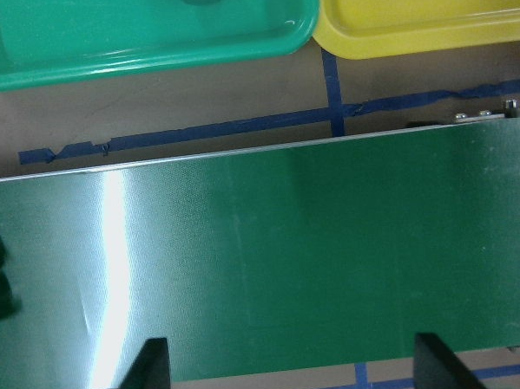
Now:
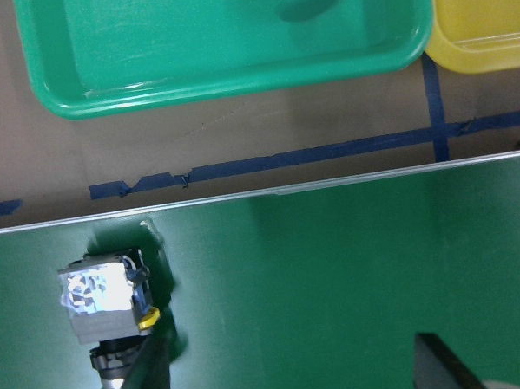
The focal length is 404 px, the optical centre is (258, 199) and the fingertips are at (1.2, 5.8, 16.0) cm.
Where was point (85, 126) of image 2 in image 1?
[13, 98]
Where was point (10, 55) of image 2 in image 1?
out of view
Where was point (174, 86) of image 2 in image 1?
[93, 62]
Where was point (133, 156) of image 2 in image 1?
[57, 126]
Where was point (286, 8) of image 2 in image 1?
out of view
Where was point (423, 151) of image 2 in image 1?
[321, 128]
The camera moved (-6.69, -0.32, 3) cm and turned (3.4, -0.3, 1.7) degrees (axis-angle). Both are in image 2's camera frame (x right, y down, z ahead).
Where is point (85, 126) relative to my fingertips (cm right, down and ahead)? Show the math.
In image 1: (13, 98)
Lens distortion: small
Corrected for the turn = (13, 98) rotated by (-3.4, 0.3, -1.7) degrees = (16, 131)
Disparity in x = 16 - 85 = -69 px
Pixels from centre = 16 - 258 = -242 px
Depth = (focal length * move right - pixels from centre * move ahead) / disparity = (404 * (-6.69) - (-242) * 3) / (-69) = (-2702.76 - (-726)) / (-69) = -1976.76 / (-69) = 28.6 cm
Right of the camera = (x - centre x) * depth / focal length = (85 - 258) * 28.6 / 404 = -12.2 cm
Down from the camera = (y - centre y) * depth / focal length = (126 - 199) * 28.6 / 404 = -5.2 cm
Offset = (right, down, depth) - fingertips = (-12.2, -5.2, 28.6) - (1.2, 5.8, 16.0) = (-13.4, -11.0, 12.6) cm
Is that point where the fingertips would close? no
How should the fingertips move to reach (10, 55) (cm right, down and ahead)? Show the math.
In image 1: out of view, so can't triangulate
Estimated depth: about 27.6 cm
Right of the camera = (x - centre x) * depth / focal length = (10 - 258) * 27.6 / 404 = -16.9 cm
Down from the camera = (y - centre y) * depth / focal length = (55 - 199) * 27.6 / 404 = -9.8 cm
Offset = (right, down, depth) - fingertips = (-16.9, -9.8, 27.6) - (1.2, 5.8, 16.0) = (-18.1, -15.6, 11.6) cm
Is that point where the fingertips would close? no
